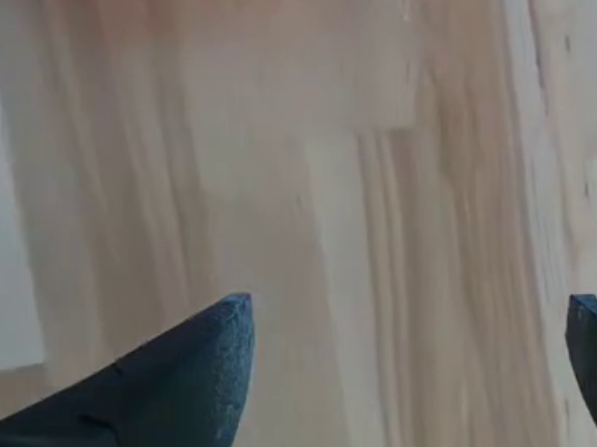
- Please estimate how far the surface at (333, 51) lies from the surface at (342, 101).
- 1.7 centimeters
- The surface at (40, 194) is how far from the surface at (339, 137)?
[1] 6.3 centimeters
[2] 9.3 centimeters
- 2
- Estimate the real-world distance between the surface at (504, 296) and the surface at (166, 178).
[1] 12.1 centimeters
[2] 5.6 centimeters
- 1
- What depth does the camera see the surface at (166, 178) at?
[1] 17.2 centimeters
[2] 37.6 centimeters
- 1
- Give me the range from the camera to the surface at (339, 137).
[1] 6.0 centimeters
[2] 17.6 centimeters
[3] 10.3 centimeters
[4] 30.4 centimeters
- 2
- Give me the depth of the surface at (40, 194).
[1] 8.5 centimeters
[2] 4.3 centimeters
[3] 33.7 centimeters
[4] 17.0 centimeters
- 4
